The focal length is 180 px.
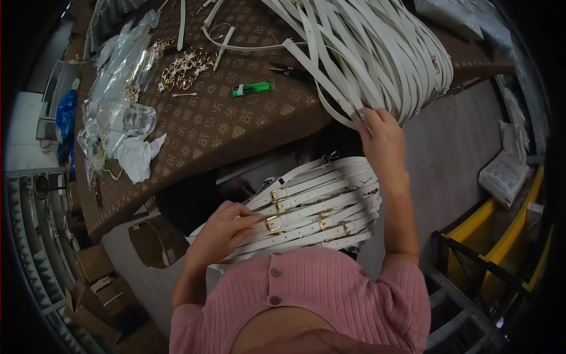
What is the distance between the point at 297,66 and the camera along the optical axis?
285 millimetres

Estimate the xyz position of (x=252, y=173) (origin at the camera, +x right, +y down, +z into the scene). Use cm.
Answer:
(-17.4, -2.5, 103.3)

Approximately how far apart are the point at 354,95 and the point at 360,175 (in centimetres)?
18.9

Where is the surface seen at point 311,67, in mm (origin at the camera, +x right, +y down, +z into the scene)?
(46, -173, 245)

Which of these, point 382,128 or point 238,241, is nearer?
point 382,128

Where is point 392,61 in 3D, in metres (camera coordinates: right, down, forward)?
(0.186, -0.197, 0.218)

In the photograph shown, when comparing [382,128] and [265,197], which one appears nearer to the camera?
[382,128]

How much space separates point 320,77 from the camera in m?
0.254

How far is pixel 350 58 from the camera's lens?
238 mm

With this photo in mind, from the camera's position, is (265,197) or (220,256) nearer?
(220,256)

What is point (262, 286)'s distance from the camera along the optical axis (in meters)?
0.216

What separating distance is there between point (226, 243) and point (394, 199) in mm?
273

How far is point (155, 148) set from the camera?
1.111 feet

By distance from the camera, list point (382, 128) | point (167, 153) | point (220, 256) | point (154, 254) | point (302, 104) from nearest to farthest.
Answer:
1. point (382, 128)
2. point (220, 256)
3. point (302, 104)
4. point (167, 153)
5. point (154, 254)

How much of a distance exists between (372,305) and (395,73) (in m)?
0.350

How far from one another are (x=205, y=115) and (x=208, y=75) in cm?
9.1

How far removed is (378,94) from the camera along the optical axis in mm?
258

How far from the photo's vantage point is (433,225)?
897 millimetres

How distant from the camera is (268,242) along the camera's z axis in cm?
30.9

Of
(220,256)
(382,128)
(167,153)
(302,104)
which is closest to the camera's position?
(382,128)

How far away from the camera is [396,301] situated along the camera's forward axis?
0.145 m

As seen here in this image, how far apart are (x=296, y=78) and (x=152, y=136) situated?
0.349 m

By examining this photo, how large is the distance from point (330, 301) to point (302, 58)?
0.345m
